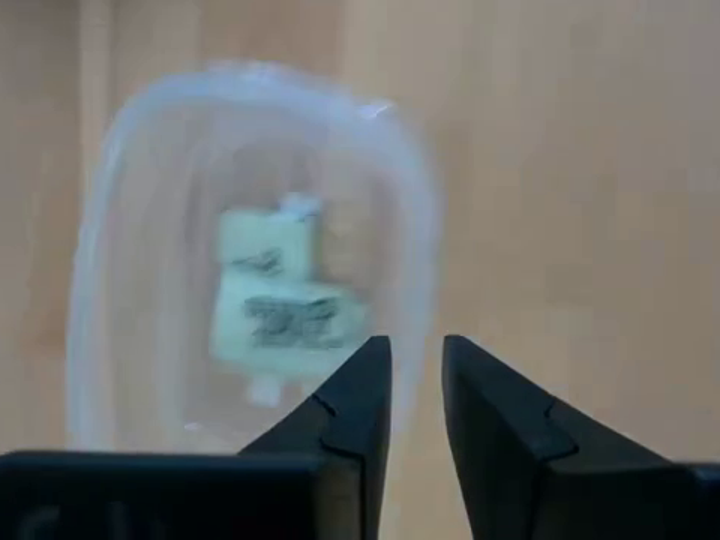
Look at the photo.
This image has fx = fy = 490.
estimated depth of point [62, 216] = 7.3 inches.
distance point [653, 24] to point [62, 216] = 8.4 inches.
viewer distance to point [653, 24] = 5.7 inches.
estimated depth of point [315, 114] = 6.5 inches.
